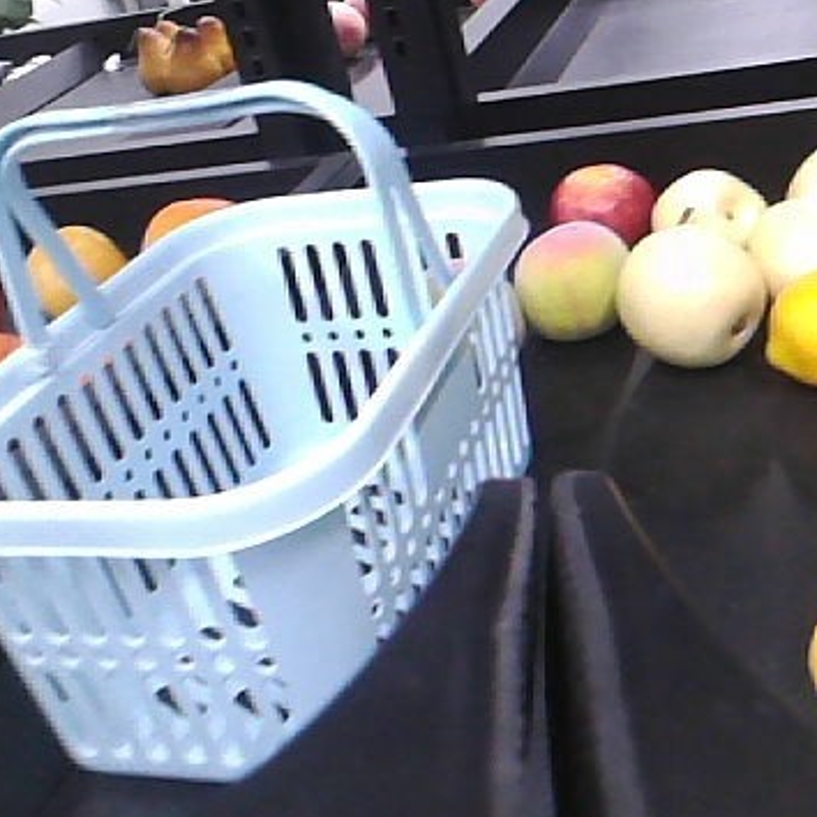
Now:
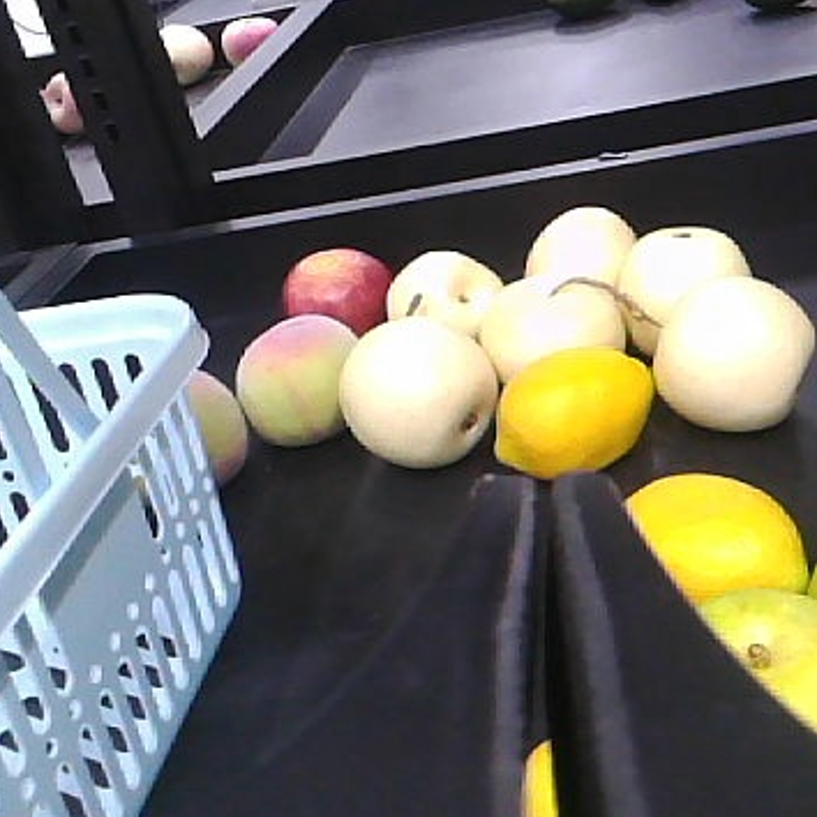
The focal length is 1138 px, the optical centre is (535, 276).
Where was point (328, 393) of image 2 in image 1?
[602, 292]
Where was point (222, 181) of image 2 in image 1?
[486, 101]
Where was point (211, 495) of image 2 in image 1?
[515, 363]
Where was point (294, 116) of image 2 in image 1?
[535, 50]
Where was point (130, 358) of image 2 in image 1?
[450, 236]
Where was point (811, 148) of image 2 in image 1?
out of view
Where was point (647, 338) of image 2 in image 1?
out of view
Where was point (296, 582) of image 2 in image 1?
[576, 455]
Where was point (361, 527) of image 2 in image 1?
[633, 414]
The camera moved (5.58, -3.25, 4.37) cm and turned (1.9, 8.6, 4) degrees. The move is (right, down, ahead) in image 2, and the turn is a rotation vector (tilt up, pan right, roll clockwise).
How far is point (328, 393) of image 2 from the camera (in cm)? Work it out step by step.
In image 1: (602, 292)
Lens distortion: small
Without the rotation = (602, 292) rotated by (-1.9, -8.6, -4) degrees = (433, 331)
Shift in x = 433 - 328 = 105 px
Pixels from centre = 433 - 535 = -102 px
Depth = (focal length * move right - pixels from centre * move ahead) / shift = (1138 * 5.58 - (-102) * 4.37) / 105 = (6350.04 - (-445.74)) / 105 = 6795.78 / 105 = 64.7 cm
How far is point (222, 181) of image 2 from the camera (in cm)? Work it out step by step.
In image 1: (486, 101)
Lens distortion: small
Without the rotation = (486, 101) rotated by (-1.9, -8.6, -4) degrees = (302, 146)
Shift in x = 302 - 222 = 80 px
Pixels from centre = 302 - 535 = -233 px
Depth = (focal length * move right - pixels from centre * move ahead) / shift = (1138 * 5.58 - (-233) * 4.37) / 80 = (6350.04 - (-1018.21)) / 80 = 7368.25 / 80 = 92.1 cm
